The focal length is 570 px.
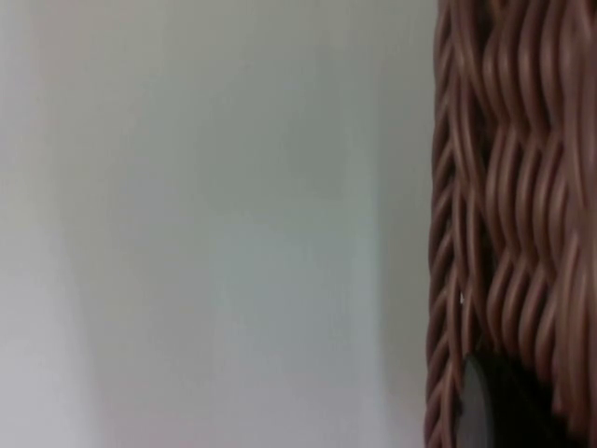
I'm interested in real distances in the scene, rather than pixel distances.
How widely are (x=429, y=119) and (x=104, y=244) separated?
0.464ft

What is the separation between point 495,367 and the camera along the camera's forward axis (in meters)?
0.129

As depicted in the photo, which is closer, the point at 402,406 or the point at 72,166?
the point at 72,166

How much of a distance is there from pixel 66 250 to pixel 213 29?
0.094 m

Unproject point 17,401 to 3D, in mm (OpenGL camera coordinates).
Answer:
(-99, -58, -201)

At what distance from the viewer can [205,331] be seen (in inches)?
8.84

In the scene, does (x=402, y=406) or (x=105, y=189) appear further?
(x=402, y=406)

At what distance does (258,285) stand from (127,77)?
9.2 cm

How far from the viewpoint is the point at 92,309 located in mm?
206

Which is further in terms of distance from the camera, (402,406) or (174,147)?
(402,406)

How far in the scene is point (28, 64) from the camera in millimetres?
186

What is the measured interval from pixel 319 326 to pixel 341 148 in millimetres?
75

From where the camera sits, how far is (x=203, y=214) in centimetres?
21.7

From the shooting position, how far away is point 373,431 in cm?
26.6

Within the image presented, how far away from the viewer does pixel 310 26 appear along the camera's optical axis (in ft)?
0.713

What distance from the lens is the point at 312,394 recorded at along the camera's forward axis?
0.815 ft

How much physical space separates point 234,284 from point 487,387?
0.126m

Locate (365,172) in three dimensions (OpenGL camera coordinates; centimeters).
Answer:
(2.6, 2.6, -23.7)

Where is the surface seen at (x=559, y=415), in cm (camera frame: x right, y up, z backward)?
(4.9, -3.5, -11.1)

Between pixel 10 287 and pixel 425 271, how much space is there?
16.5 cm

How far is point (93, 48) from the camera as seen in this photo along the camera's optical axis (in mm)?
193
